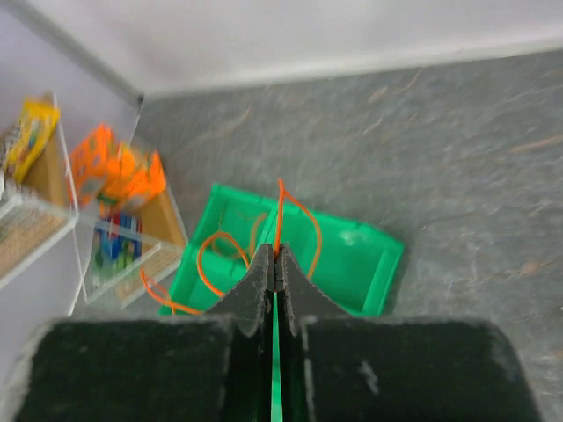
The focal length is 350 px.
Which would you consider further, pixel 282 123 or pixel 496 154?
pixel 282 123

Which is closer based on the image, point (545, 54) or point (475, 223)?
point (475, 223)

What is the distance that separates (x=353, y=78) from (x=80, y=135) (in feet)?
2.016

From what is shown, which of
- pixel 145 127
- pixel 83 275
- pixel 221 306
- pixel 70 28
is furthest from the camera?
pixel 145 127

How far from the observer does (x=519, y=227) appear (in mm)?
450

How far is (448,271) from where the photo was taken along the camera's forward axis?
1.539 ft

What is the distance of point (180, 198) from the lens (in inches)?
28.66

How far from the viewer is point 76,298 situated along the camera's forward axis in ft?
2.519

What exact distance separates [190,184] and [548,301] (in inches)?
24.69

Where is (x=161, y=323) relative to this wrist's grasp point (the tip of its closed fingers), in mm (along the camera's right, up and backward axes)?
(-9, 7, 115)

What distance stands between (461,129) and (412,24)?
0.190m

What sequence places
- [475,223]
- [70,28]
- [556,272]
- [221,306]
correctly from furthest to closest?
[70,28], [475,223], [556,272], [221,306]

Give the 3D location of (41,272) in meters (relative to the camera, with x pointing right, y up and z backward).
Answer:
(-0.533, -0.137, -0.761)

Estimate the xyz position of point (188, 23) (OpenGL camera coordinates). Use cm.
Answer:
(-17.4, 35.9, -64.9)

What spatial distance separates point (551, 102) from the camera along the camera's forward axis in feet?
1.587

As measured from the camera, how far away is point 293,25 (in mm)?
603

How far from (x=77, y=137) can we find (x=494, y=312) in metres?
0.862

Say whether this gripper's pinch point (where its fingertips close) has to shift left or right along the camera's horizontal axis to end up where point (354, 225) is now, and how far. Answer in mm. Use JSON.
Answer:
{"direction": "right", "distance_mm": 102}

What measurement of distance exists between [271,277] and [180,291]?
54.6cm

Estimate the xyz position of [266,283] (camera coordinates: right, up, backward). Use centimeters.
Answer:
(-0.4, -2.0, -9.8)

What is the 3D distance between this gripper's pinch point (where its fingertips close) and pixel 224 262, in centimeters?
39.7

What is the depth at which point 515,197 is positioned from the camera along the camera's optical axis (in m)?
0.463

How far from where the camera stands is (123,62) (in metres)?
0.810

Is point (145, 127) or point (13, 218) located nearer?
point (13, 218)

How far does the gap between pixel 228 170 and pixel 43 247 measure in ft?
1.127

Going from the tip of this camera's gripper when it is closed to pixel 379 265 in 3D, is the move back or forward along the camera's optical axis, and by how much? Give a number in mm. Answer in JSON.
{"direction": "forward", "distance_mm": 317}

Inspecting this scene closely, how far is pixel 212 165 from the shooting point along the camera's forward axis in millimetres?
719
